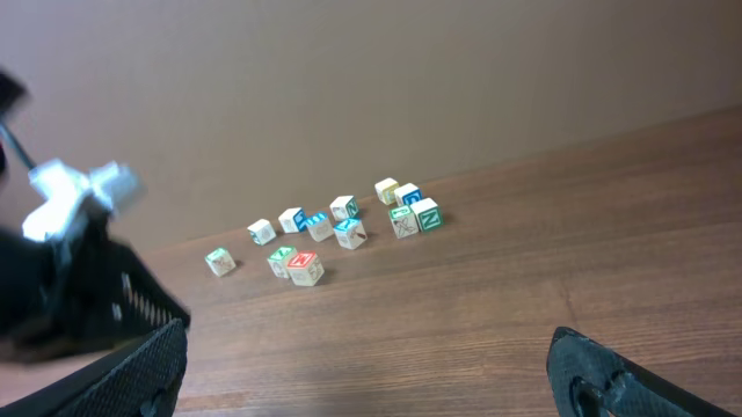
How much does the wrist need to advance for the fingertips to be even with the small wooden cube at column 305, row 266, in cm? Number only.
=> 31.0
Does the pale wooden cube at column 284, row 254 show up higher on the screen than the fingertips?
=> yes
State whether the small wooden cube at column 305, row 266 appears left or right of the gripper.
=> left
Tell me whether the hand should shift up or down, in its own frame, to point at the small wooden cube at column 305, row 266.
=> down
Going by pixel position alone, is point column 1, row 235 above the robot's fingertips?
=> yes
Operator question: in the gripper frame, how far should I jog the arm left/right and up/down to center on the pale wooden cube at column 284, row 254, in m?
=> left: 0.112; down: 0.191
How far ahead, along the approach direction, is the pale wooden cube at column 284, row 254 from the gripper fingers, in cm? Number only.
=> 35.3
